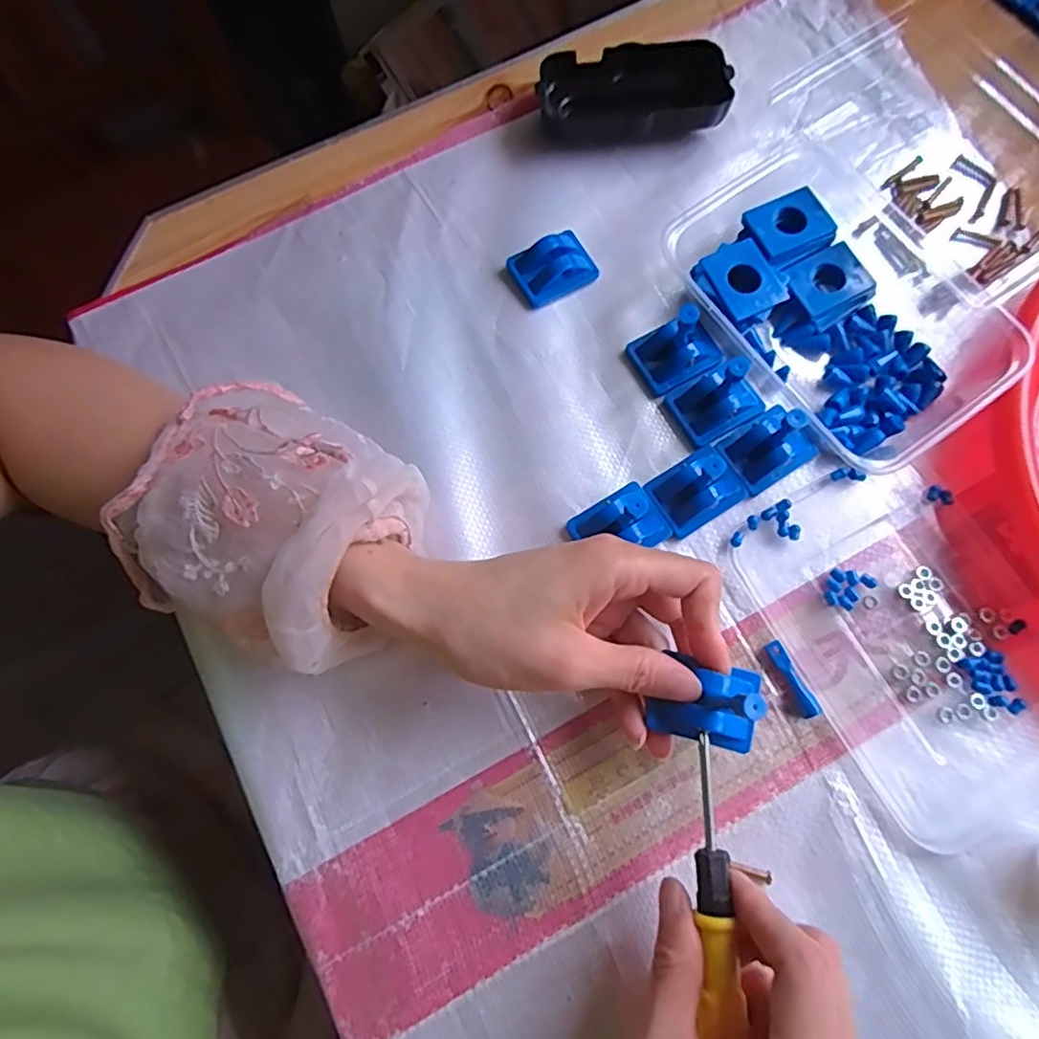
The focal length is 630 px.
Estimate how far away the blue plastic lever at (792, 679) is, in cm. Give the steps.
Edge pixels: (768, 643), (814, 718)
True size ≈ 4.2 cm
Size in the image = √((814 − 768)² + (718 − 643)²) = 88 px
Distance = focal length × true size / size in the image = 630 × 4.2 / 88 = 30.1 cm
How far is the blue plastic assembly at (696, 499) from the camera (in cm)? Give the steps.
Edge pixels: (663, 513), (732, 468)
True size ≈ 4.2 cm
Size in the image = √((732 − 663)² + (513 − 468)²) = 82 px
Distance = focal length × true size / size in the image = 630 × 4.2 / 82 = 32.3 cm
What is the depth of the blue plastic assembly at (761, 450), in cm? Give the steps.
Edge pixels: (733, 469), (808, 419)
True size ≈ 4.5 cm
Size in the image = √((808 − 733)² + (469 − 419)²) = 90 px
Distance = focal length × true size / size in the image = 630 × 4.5 / 90 = 31.5 cm
